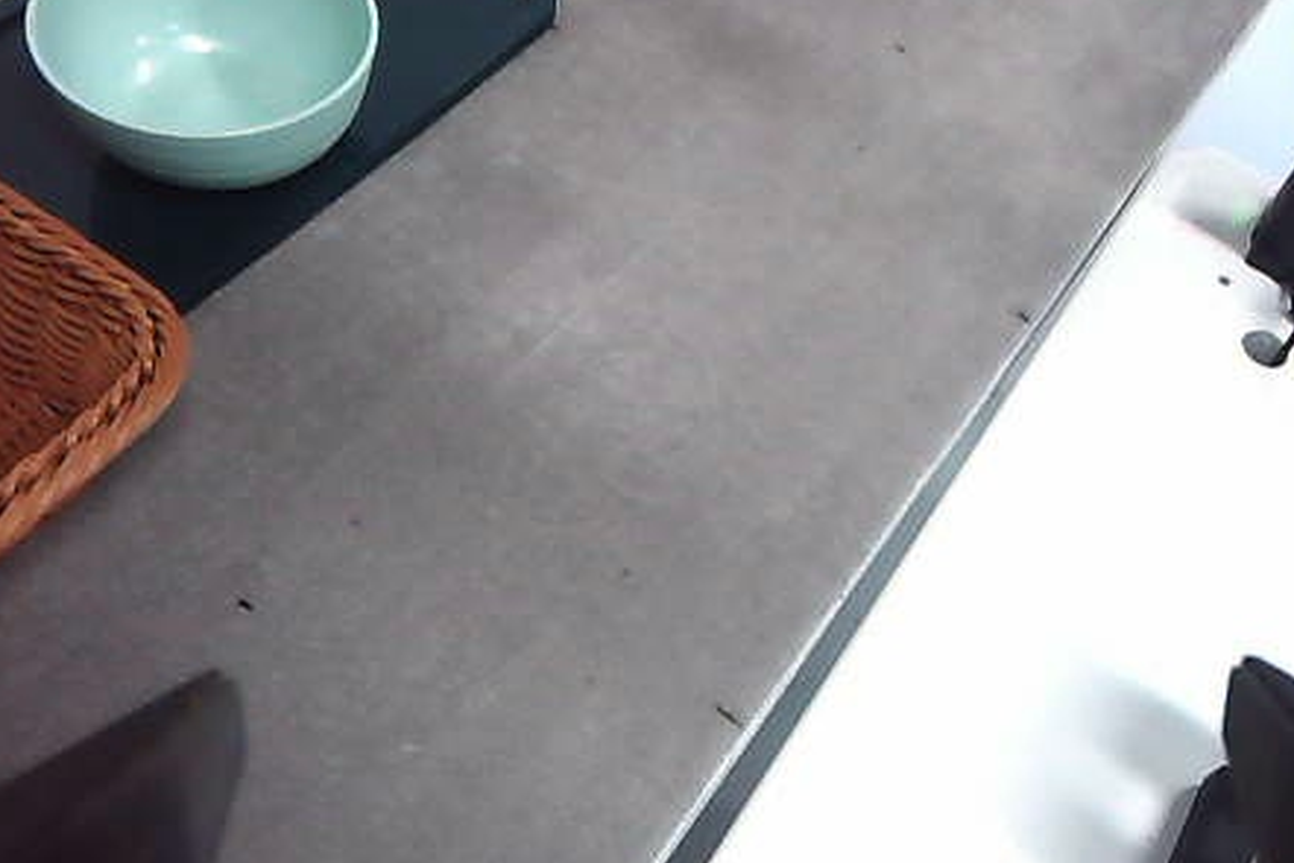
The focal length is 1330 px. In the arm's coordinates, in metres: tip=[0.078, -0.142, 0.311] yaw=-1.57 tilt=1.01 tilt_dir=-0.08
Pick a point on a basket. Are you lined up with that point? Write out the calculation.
Basket: pixel (16, 311)
Going straight down, the gripper lands: below the image
Gap right in the image: about -0.205 m
Gap up in the image: about 0.229 m
Image right, in the arm's axes = (cos(yaw), sin(yaw)) = (cos(-1.57), sin(-1.57)) = (0.001, -1.000)
Image up, in the arm's axes = (-sin(yaw), cos(yaw)) = (1.000, 0.001)
Move = gap right * image right + gap up * image up = -0.205 * (0.001, -1.000) + 0.229 * (1.000, 0.001) = (0.229, 0.205) m
Goal = tip + move = (0.078, -0.142) + (0.229, 0.205) = (0.307, 0.063) m
Length of the move = sqrt(0.229^2 + 0.205^2) = 0.307 m
Lined up (within 0.02 m)? 0.307 >= 0.02, so no
